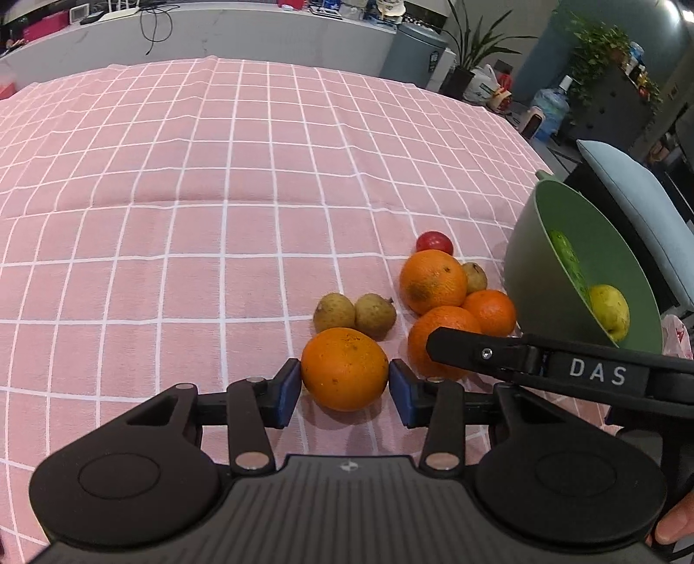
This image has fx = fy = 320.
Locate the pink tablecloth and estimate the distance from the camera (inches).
(217, 195), 9.2 inches

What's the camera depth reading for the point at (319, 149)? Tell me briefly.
Depth: 11.9 inches.

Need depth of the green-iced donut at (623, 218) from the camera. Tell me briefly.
I can't see the green-iced donut here.

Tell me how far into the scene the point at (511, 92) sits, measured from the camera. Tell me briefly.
Approximately 73.8 inches.

